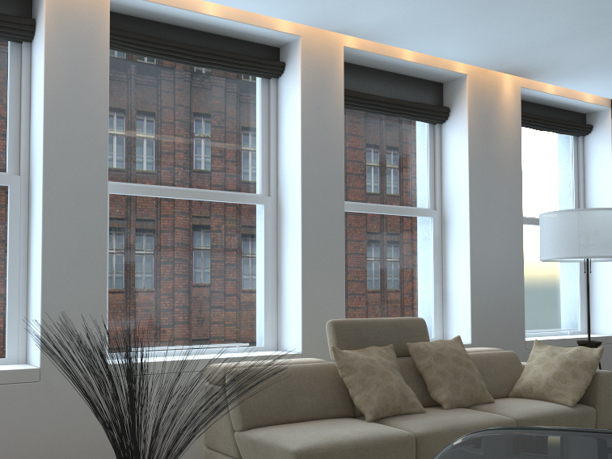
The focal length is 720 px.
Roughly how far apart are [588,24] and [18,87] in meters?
3.90

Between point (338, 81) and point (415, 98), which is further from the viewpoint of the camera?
point (415, 98)

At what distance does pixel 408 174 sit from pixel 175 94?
2259mm

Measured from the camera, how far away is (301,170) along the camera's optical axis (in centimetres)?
526

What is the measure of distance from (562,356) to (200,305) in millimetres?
2501

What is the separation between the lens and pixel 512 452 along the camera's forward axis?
1.48m

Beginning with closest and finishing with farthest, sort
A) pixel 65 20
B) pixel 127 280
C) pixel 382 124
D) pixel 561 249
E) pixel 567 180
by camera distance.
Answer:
pixel 65 20 → pixel 127 280 → pixel 561 249 → pixel 382 124 → pixel 567 180

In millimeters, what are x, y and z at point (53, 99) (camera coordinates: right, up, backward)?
(-1508, 775, -4270)

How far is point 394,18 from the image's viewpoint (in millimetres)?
5031

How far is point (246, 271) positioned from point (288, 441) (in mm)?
2020

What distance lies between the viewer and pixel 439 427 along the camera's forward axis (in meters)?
3.89

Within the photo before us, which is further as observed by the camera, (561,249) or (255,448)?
(561,249)

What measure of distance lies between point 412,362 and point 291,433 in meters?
1.28

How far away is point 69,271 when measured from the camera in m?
4.24

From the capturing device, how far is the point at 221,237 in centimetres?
522

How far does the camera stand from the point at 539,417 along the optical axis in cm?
432

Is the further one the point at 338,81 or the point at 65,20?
the point at 338,81

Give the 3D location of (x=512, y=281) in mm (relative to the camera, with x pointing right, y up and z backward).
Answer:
(1842, -469, -6468)

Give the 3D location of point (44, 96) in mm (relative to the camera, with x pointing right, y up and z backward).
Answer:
(-1551, 789, -4243)

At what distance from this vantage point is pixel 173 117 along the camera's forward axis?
5115 mm

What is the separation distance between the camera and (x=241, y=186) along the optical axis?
5.39 metres

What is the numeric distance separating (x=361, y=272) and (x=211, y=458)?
2353 mm

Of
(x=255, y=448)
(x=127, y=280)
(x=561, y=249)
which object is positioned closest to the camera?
(x=255, y=448)
